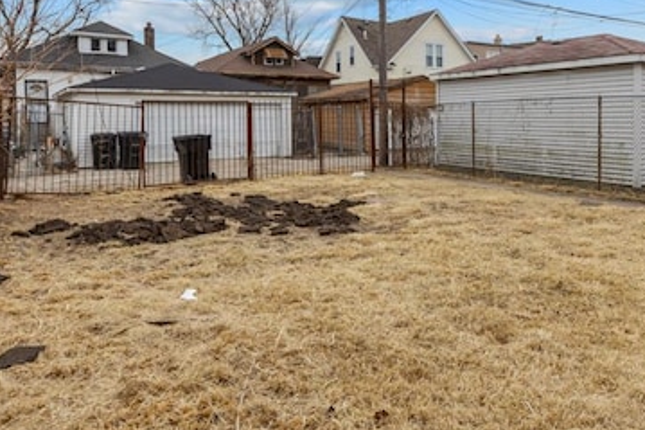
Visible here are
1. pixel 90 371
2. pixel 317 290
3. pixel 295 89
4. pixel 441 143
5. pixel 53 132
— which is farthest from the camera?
pixel 295 89

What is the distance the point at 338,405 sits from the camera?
2.81 m

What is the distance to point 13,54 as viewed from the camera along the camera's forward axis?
776cm

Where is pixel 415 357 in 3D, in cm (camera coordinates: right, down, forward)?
(52, 77, 328)

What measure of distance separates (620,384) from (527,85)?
37.3ft

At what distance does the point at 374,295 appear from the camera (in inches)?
173

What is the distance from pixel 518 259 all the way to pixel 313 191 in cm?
592

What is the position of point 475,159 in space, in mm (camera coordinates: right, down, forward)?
(3715, -1349, 14263)

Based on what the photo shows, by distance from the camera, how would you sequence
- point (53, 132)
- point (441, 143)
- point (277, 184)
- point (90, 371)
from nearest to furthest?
point (90, 371), point (277, 184), point (441, 143), point (53, 132)

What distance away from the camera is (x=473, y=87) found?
1472 centimetres

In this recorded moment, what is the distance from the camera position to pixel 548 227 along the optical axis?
271 inches

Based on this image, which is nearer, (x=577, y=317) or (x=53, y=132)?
(x=577, y=317)

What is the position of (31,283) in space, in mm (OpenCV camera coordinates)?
(-2287, 532, 5210)

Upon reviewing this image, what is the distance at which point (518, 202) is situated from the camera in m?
9.07

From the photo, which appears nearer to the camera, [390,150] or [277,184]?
[277,184]

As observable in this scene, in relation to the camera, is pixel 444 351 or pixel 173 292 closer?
pixel 444 351

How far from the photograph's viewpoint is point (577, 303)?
4072 millimetres

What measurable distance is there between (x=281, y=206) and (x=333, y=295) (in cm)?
479

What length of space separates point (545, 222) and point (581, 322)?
3.76 meters

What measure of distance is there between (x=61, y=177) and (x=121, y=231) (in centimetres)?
956

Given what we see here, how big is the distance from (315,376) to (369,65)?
2775 centimetres

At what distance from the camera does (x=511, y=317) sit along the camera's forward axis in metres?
3.86

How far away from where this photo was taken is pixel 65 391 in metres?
3.10
